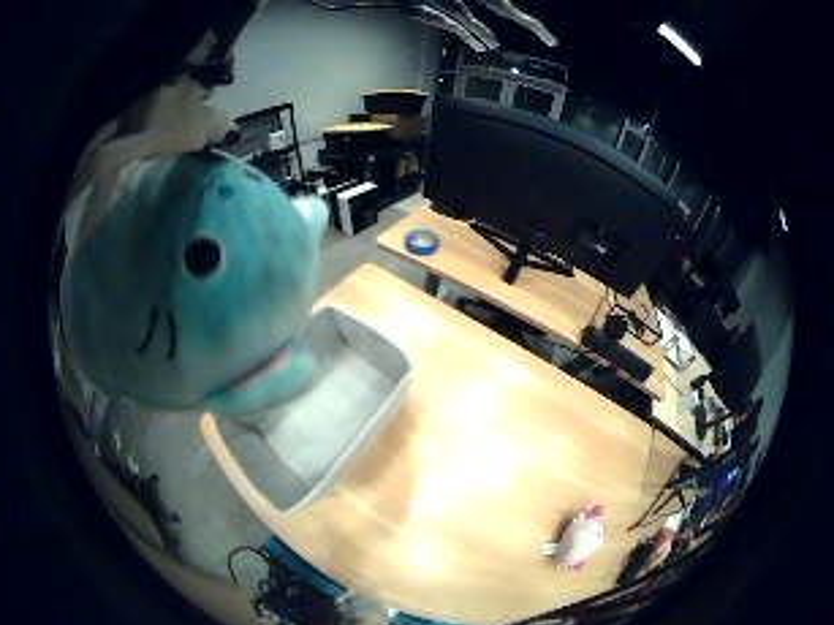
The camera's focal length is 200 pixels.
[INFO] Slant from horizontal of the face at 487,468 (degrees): 0
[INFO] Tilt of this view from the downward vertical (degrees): 36
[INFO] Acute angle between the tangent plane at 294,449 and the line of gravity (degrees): 89
